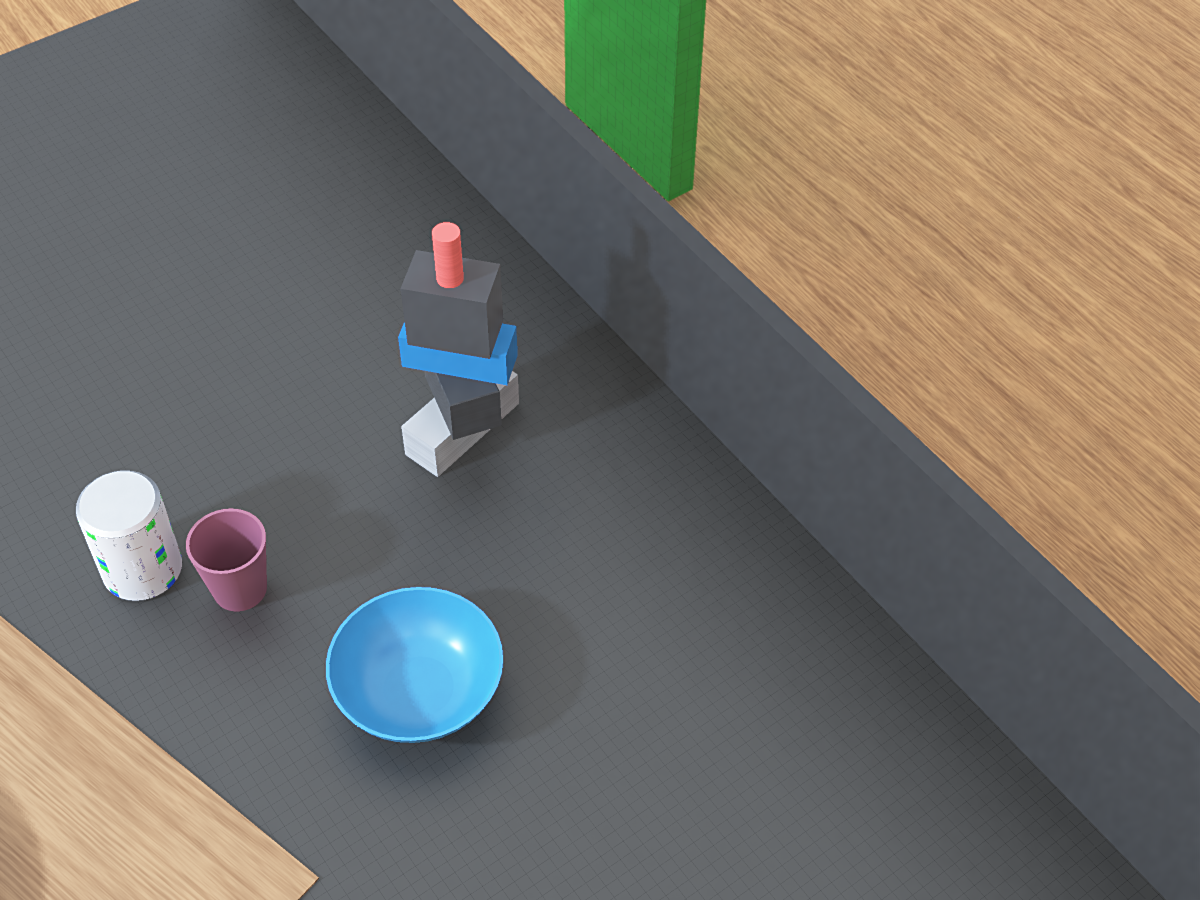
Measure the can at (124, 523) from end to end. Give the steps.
True span ≈ 12.4 cm
Endpoints: (107, 474), (150, 598)
Span in the image = √((150 − 107)² + (598 − 474)²) = 131 px
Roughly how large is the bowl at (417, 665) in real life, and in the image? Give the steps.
True span ≈ 15.4 cm
Endpoints: (326, 665), (502, 665)
Span in the image = 502 − 326 = 176 px
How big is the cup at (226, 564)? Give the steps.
True span ≈ 9.1 cm
Endpoints: (224, 509), (228, 609)
Span in the image = √((228 − 224)² + (609 − 509)²) = 100 px
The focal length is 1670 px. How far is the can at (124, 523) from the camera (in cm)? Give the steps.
Distance = focal length × true span / span in the image = 1670 × 12.4 / 131 = 158.1 cm
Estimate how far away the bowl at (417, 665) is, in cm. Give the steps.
Distance = focal length × true span / span in the image = 1670 × 15.4 / 176 = 146.1 cm
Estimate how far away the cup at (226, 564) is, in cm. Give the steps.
Distance = focal length × true span / span in the image = 1670 × 9.1 / 100 = 152.0 cm
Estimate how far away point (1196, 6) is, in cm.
346.9
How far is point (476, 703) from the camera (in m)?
1.456
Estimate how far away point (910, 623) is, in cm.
151.4
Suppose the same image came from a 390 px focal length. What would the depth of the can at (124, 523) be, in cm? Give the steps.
Distance = focal length × true span / span in the image = 390 × 12.4 / 131 = 36.9 cm
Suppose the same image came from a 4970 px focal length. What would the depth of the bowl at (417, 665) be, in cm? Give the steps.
Distance = focal length × true span / span in the image = 4970 × 15.4 / 176 = 434.9 cm
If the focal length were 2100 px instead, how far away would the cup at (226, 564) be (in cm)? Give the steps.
Distance = focal length × true span / span in the image = 2100 × 9.1 / 100 = 191.1 cm
